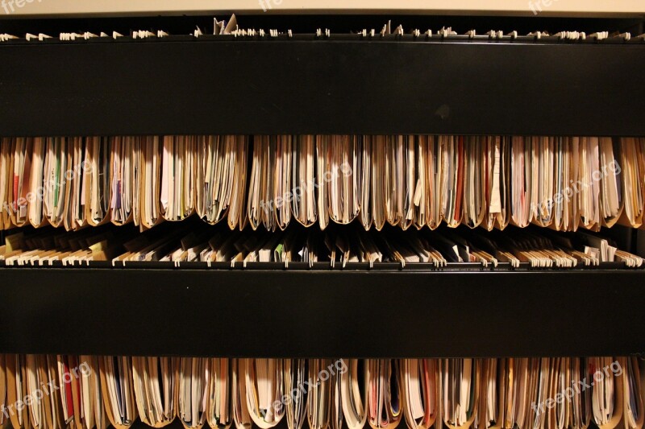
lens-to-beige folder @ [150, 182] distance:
20 in.
